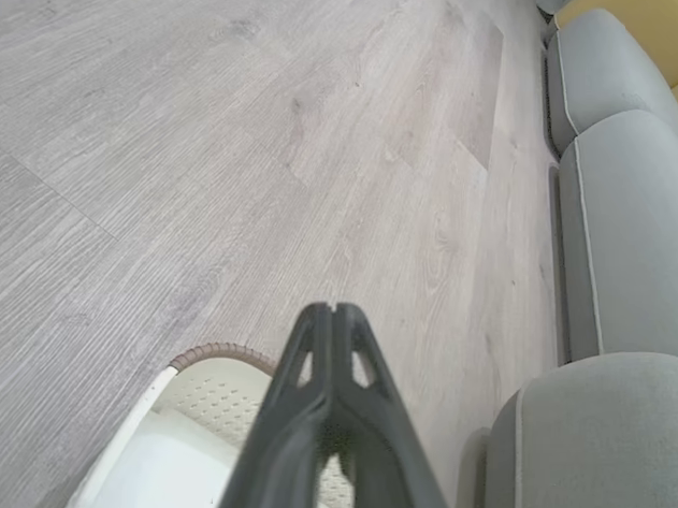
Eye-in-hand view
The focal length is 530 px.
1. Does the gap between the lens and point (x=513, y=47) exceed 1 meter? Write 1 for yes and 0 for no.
1
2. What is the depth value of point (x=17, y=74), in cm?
Maybe 59.9 centimeters.
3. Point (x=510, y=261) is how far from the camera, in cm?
122.6 centimeters or so.
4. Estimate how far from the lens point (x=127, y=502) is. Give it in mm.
414 millimeters.
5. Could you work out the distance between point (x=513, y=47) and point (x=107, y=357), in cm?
About 225.3 centimeters apart.
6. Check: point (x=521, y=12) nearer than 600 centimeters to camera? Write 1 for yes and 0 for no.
1
